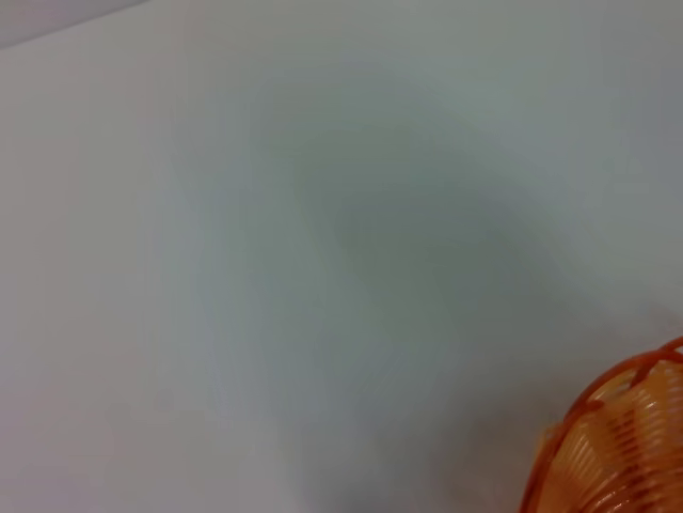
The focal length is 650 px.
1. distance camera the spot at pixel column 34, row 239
231 millimeters.
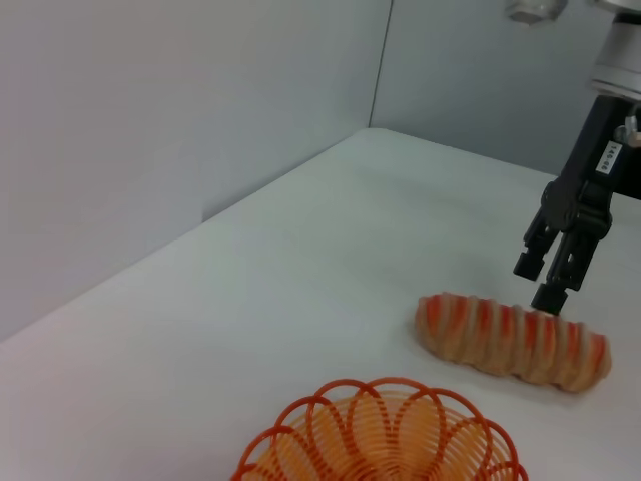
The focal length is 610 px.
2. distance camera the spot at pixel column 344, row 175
717 millimeters.
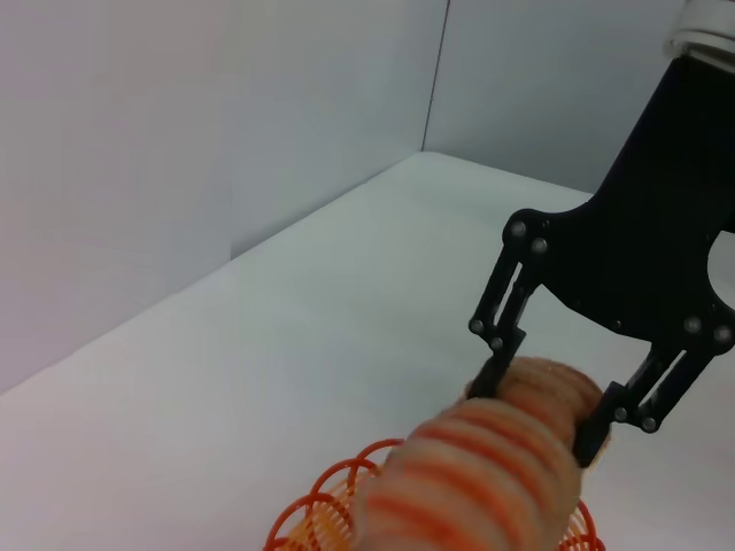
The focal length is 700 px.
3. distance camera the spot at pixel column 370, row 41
658 millimeters.
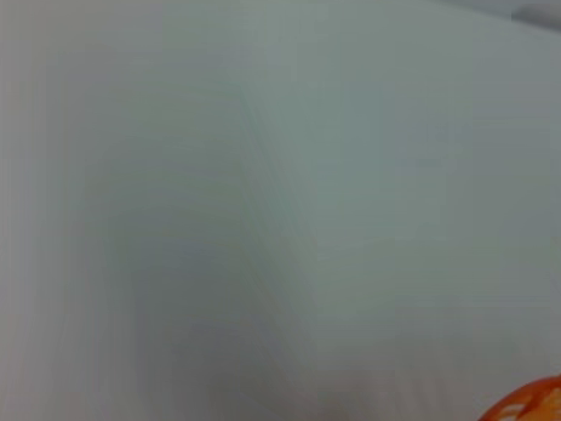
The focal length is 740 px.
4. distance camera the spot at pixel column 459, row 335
338 millimeters.
